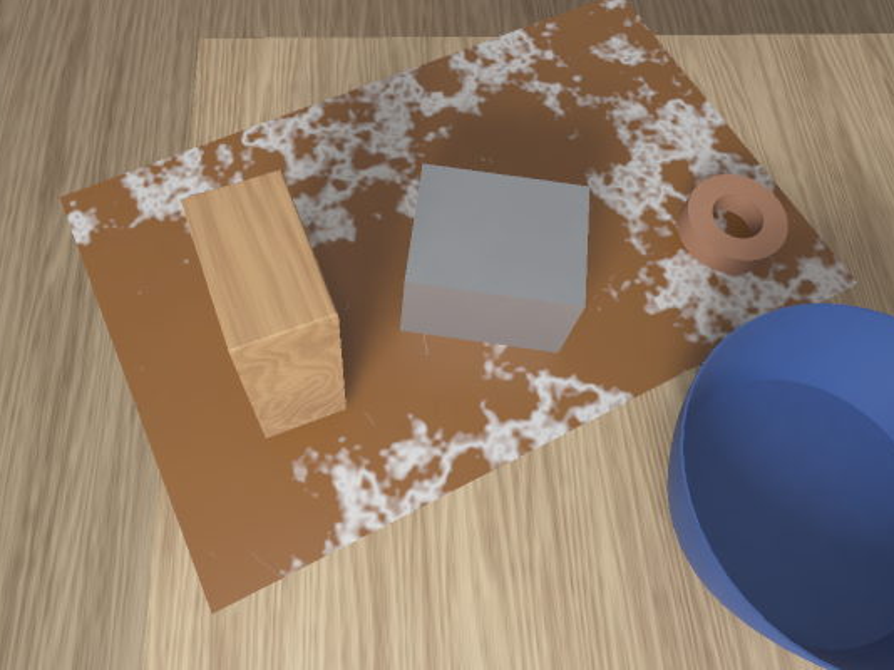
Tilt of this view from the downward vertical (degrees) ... 23
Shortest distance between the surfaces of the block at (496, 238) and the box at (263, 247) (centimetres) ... 4.6
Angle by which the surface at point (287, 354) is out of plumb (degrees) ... 0
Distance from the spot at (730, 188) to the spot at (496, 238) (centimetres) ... 18.0
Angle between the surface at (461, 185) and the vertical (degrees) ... 90
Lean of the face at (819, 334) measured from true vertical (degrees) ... 13
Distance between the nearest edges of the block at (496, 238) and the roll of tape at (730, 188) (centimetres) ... 7.6
